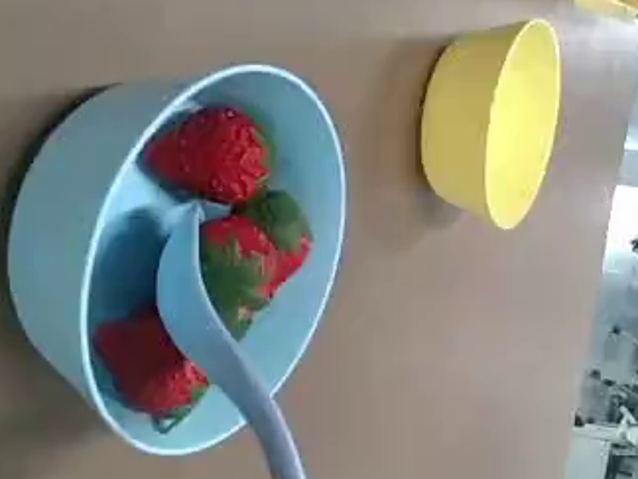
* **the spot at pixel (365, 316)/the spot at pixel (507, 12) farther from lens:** the spot at pixel (507, 12)
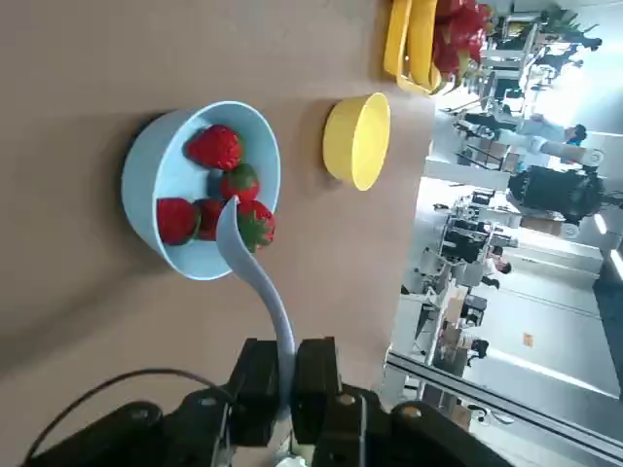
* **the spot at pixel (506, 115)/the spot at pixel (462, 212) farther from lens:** the spot at pixel (506, 115)
